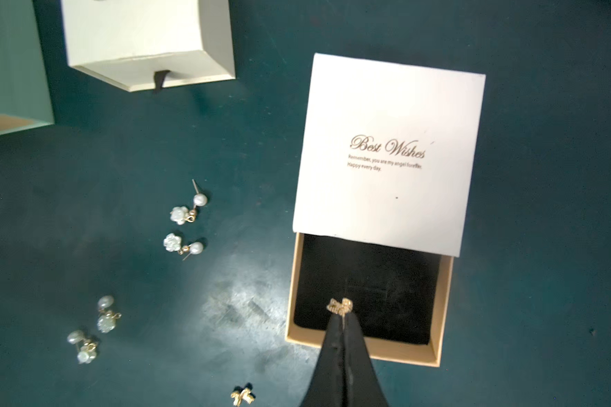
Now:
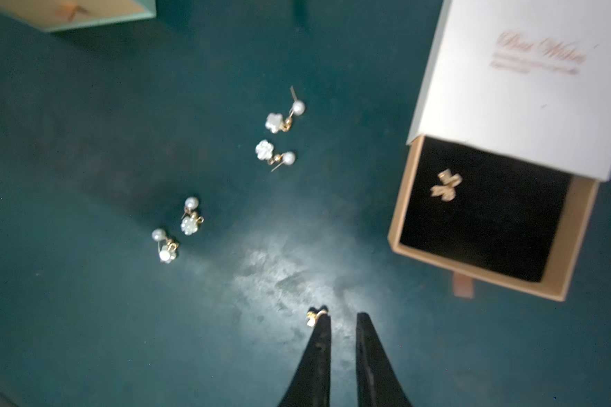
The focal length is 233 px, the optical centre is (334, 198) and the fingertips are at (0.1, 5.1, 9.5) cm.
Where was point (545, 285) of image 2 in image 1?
[428, 349]
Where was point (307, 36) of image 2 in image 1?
[204, 131]
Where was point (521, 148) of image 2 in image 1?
[383, 235]
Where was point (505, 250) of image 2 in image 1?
[394, 318]
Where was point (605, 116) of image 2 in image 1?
[448, 202]
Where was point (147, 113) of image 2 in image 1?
[54, 217]
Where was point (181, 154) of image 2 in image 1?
[91, 253]
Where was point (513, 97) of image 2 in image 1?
[370, 192]
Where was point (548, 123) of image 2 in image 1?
[402, 212]
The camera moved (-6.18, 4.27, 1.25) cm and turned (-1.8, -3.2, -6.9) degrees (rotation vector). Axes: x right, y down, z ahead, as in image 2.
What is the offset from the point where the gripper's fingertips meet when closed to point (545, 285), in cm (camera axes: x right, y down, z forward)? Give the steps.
In image 1: (428, 349)
Lens distortion: small
Corrected for the turn = (428, 349) rotated by (1.8, 3.2, 6.9) degrees = (423, 353)
Disparity in x = 423 − 545 = -122 px
Pixels from centre = 423 − 334 = 89 px
Depth = (focal length × move right − pixels from centre × move ahead) ÷ disparity = (233 × (-6.18) − 89 × 1.25) ÷ (-122) = (-1439.94 − 111.25) ÷ (-122) = -1551.19 ÷ (-122) = 12.7 cm
Right of the camera ≈ 11.6 cm
Down from the camera ≈ 4.5 cm
Offset = (right, down, depth) − fingertips = (11.6, 4.5, 12.7) − (0.1, 5.1, 9.5) = (11.5, -0.6, 3.2) cm
If I closed now, would that point be between the fingertips? no
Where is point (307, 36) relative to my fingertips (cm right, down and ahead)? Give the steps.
In image 1: (204, 131)
Lens distortion: small
Corrected for the turn = (204, 131) rotated by (1.8, 3.2, 6.9) degrees = (228, 111)
Disparity in x = 228 − 307 = -79 px
Pixels from centre = 228 − 334 = -106 px
Depth = (focal length × move right − pixels from centre × move ahead) ÷ disparity = (233 × (-6.18) − (-106) × 1.25) ÷ (-79) = (-1439.94 − (-132.5)) ÷ (-79) = -1307.44 ÷ (-79) = 16.5 cm
Right of the camera ≈ -1.9 cm
Down from the camera ≈ -10.7 cm
Offset = (right, down, depth) − fingertips = (-1.9, -10.7, 16.5) − (0.1, 5.1, 9.5) = (-2.0, -15.8, 7.0) cm
If I closed now, would that point be between the fingertips? no
